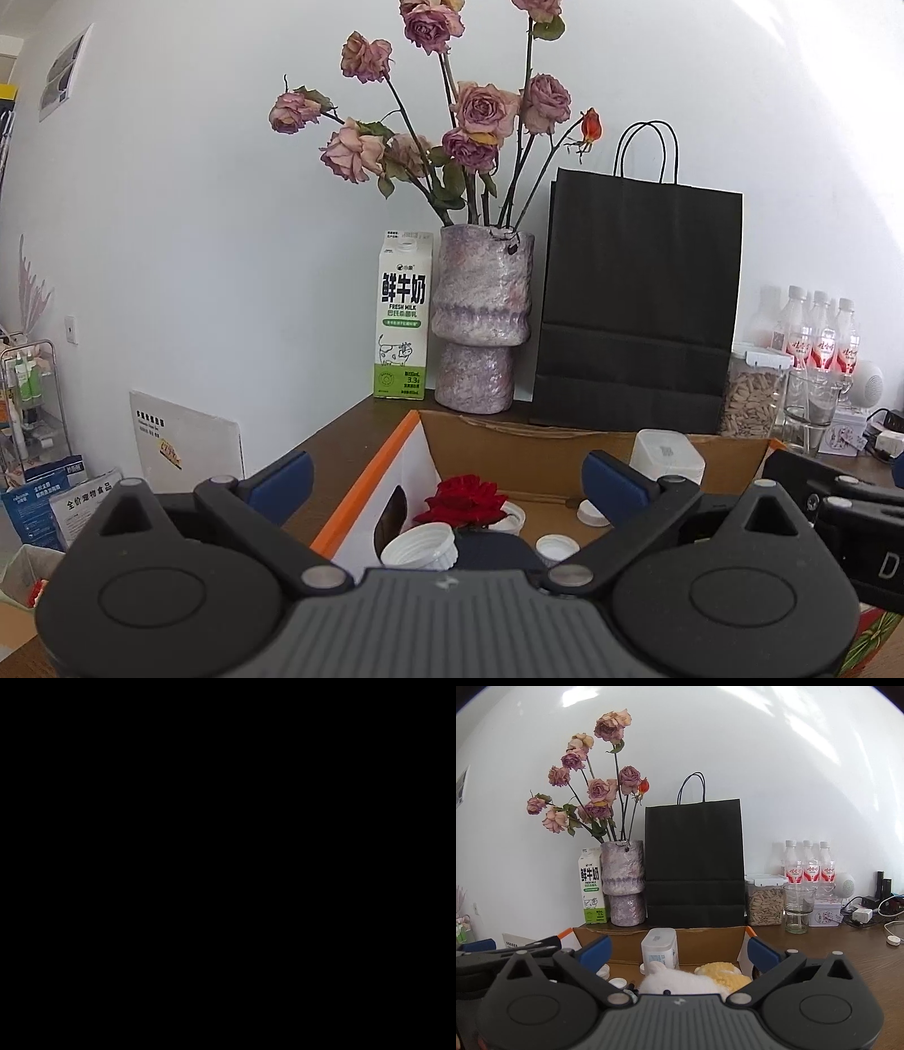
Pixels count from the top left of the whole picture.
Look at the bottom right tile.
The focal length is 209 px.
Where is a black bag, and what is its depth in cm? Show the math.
Position in the image: (694, 865)
Endpoints: (645, 850), (742, 850)
Size in pixels = 742 - 645 = 97 px
Real size ~ 24.7 cm
Distance = focal length * real size / size in pixels = 209 * 24.7 / 97 = 53.2 cm
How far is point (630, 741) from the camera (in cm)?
58.9
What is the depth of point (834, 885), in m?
0.52
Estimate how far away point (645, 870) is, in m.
0.60
